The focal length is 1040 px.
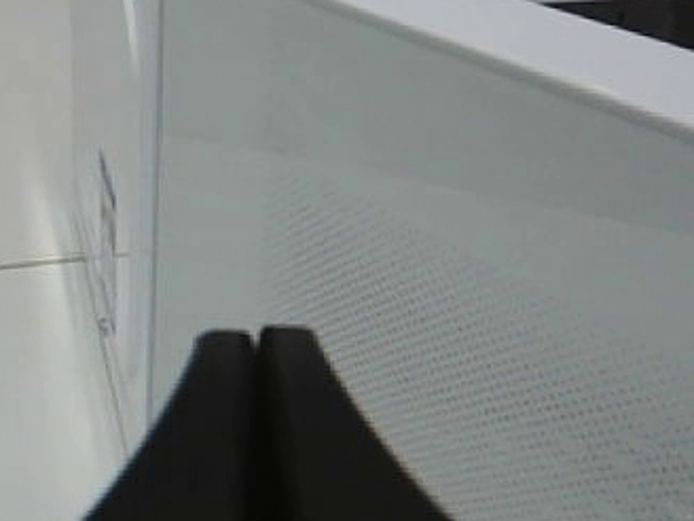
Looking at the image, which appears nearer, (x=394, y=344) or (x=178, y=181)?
(x=394, y=344)

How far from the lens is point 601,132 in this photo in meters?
0.188

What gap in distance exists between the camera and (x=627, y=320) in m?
0.199

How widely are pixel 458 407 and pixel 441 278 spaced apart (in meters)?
0.030

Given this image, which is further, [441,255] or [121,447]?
[121,447]

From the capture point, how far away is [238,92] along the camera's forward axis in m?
0.250

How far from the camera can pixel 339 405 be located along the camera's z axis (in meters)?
0.099

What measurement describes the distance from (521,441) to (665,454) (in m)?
0.032

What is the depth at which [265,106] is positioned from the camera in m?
0.246

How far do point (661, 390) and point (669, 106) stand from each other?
0.052 metres

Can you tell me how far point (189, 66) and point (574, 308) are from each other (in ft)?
0.372

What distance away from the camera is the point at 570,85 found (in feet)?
0.622

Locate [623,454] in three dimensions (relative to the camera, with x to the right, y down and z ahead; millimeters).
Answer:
(52, 36, 211)

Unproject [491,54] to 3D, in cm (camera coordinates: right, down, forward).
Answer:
(2.7, -3.9, 19.8)

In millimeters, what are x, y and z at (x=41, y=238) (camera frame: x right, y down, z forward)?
(-166, -11, 557)

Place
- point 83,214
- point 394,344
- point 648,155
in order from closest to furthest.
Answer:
point 648,155, point 394,344, point 83,214

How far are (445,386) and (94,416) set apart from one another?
0.834 feet

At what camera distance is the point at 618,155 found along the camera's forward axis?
0.187 meters

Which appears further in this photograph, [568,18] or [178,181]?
[178,181]

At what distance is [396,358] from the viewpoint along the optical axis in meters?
0.245

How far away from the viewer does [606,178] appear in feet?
0.627

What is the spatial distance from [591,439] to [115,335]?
241 mm

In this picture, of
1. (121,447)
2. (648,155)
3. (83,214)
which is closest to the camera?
(648,155)
